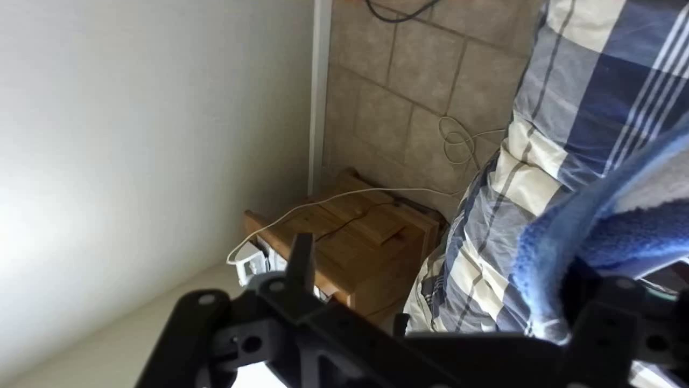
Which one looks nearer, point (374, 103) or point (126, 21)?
point (126, 21)

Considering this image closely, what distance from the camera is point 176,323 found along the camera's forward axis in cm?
9.8

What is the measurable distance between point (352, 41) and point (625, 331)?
1.921 meters

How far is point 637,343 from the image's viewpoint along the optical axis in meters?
0.086

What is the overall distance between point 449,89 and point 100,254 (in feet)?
5.068

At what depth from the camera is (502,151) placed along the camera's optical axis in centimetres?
75.2

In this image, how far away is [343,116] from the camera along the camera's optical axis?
2111 millimetres

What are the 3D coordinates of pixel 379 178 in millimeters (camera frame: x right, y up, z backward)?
(169, 98, -2099)

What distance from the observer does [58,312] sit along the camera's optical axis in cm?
156.1

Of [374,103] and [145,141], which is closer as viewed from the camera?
[145,141]

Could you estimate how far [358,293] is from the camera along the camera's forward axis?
1375 millimetres

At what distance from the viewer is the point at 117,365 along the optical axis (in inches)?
63.61

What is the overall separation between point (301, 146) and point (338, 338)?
2.107m

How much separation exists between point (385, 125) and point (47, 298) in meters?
1.572

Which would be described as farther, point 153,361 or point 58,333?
point 58,333

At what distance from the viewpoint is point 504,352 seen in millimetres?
90

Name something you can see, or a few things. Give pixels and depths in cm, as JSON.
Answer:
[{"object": "wall", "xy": [151, 123], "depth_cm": 147.1}]

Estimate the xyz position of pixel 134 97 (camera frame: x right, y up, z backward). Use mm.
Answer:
(-747, 348, -1382)
